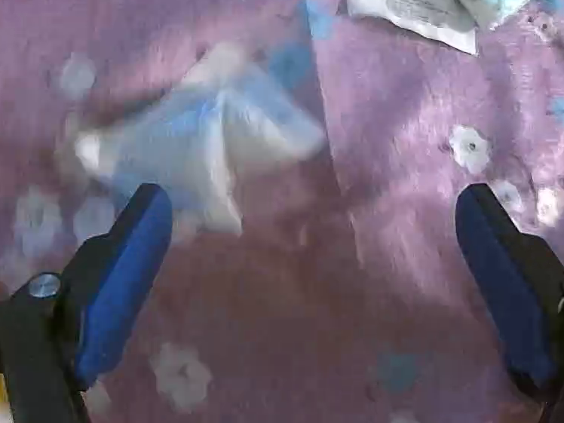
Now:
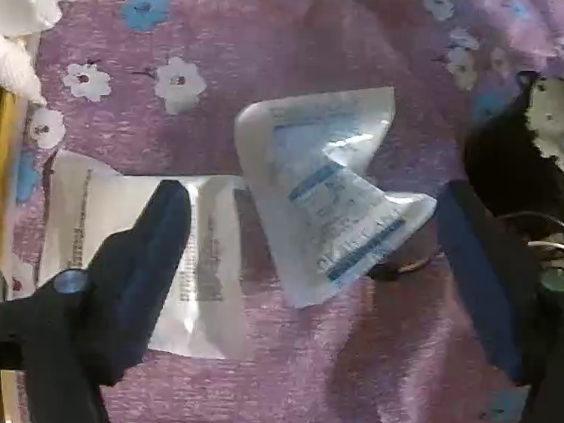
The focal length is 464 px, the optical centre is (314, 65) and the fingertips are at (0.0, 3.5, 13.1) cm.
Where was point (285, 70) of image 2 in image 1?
[299, 337]
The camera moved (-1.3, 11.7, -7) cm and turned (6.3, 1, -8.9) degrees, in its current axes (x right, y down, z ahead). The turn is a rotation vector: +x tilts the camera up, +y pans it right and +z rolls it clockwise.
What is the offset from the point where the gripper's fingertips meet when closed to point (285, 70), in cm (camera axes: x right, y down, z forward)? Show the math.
Match in image 1: (299, 337)
Lens distortion: too large to triangulate
Depth ≈ 21.7 cm
Right of the camera = (x − centre x) × depth ÷ focal length = (285 − 314) × 21.7 ÷ 464 = -1.4 cm
Down from the camera = (y − centre y) × depth ÷ focal length = (70 − 65) × 21.7 ÷ 464 = 0.2 cm
From the fingertips = (right, down, depth) − fingertips = (-1.4, 0.2, 21.7) − (0.0, 3.5, 13.1) = (-1.4, -3.3, 8.6) cm
Between the fingers? no
